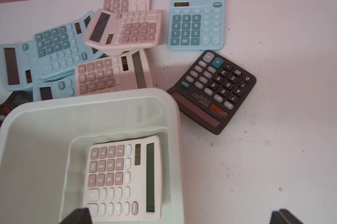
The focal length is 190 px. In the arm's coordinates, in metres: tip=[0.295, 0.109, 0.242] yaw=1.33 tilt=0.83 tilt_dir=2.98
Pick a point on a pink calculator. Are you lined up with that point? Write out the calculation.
Pink calculator: at (123, 179)
Going straight down, the gripper lands at: (197, 199)
Offset right in the picture ≈ -0.120 m
Offset up in the picture ≈ 0.029 m
Picture right, in the arm's axes = (cos(yaw), sin(yaw)) = (cos(1.33), sin(1.33)) = (0.238, 0.971)
Picture up, in the arm's axes = (-sin(yaw), cos(yaw)) = (-0.971, 0.238)
Move = offset right · picture right + offset up · picture up = -0.120 · (0.238, 0.971) + 0.029 · (-0.971, 0.238) = (-0.057, -0.110) m
Goal = tip + move = (0.295, 0.109) + (-0.057, -0.110) = (0.238, -0.001) m
Length of the move = √((-0.057)² + (-0.110)²) = 0.124 m
Lined up (within 0.02 m)? 0.124 ≥ 0.02, so no
